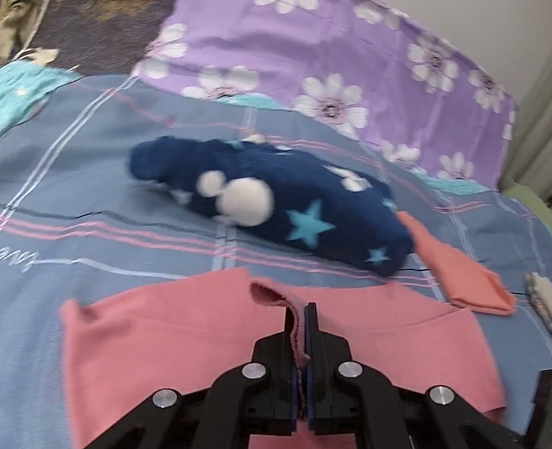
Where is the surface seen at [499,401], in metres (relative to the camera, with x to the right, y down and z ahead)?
(0.280, 0.224, 0.240)

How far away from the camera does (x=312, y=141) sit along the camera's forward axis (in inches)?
23.30

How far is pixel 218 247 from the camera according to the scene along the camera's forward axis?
31.1cm

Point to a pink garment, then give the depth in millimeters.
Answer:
[140,347], 201 millimeters

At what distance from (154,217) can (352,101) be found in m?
0.76

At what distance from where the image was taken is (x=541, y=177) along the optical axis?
3.285ft

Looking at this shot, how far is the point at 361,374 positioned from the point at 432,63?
114.4 cm

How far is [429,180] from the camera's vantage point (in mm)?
843

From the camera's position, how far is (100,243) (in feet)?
0.85

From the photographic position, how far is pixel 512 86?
1023 millimetres

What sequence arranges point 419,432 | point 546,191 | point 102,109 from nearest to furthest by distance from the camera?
point 419,432
point 102,109
point 546,191

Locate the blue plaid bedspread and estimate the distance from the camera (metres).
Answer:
(68, 194), 0.314 metres

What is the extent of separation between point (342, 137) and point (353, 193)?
35.4 cm

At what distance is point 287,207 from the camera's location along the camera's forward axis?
32.9 centimetres

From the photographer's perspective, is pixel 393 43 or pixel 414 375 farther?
pixel 393 43

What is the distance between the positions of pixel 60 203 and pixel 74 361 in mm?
221

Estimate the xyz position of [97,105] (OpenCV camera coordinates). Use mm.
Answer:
(-323, -214, 424)

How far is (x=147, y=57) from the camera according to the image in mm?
676

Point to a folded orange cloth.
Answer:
(464, 271)

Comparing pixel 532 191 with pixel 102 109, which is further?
pixel 532 191
